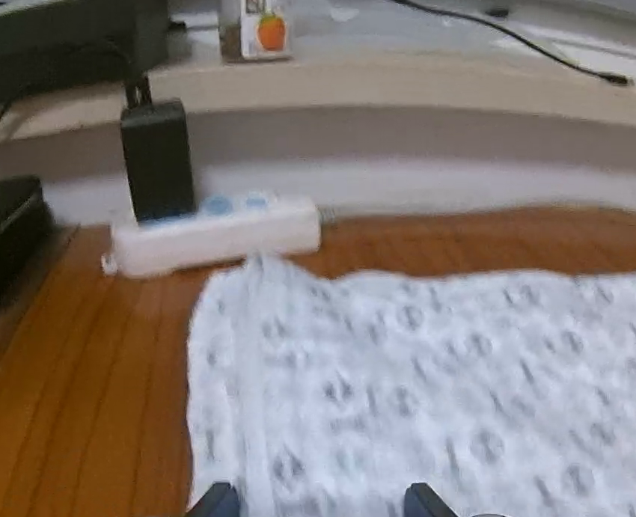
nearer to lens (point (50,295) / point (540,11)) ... Point (50,295).
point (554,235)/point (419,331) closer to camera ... Point (419,331).
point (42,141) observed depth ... 36.7 cm.
